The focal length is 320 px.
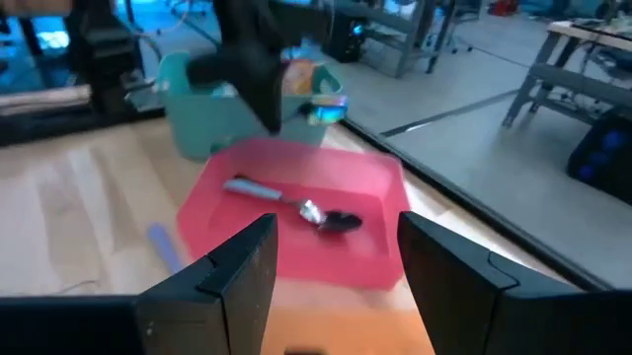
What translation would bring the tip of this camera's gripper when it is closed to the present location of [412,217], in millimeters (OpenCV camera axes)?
(19, -6, -10)

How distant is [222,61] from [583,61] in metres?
3.488

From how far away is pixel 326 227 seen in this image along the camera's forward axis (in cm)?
41.5

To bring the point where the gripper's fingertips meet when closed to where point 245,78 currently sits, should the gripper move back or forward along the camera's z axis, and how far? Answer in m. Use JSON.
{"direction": "forward", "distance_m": 0.142}

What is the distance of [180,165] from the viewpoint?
0.495 m

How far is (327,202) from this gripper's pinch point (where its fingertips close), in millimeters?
360

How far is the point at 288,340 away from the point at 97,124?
1.598ft

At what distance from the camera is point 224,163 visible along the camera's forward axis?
1.494 ft

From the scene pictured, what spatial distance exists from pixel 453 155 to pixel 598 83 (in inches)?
44.88

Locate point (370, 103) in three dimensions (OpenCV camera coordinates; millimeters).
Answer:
(482, -640, 2834)

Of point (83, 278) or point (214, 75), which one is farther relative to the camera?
point (83, 278)

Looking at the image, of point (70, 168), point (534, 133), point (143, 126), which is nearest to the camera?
point (70, 168)

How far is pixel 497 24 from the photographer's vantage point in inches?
200.89

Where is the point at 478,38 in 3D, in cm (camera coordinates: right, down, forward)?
(231.5, -195.1, 454.2)

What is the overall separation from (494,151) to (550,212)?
65.1 cm

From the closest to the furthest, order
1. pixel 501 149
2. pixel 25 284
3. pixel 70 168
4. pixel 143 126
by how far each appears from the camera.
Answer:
pixel 25 284 < pixel 70 168 < pixel 143 126 < pixel 501 149

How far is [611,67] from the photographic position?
2.765 metres

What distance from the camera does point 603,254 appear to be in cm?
169.0

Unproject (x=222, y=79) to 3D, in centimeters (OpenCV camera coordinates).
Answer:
(-7.4, -7.6, 25.3)

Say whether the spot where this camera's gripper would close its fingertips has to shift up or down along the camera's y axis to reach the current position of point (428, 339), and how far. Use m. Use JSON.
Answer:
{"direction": "down", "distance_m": 0.135}

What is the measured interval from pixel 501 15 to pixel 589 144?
413.0 centimetres

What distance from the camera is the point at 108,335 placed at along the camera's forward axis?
0.036 meters

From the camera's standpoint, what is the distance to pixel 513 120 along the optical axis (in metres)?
2.903

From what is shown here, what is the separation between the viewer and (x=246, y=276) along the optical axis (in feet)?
0.231

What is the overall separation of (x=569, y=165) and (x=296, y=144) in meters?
2.615

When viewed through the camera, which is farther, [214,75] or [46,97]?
[46,97]
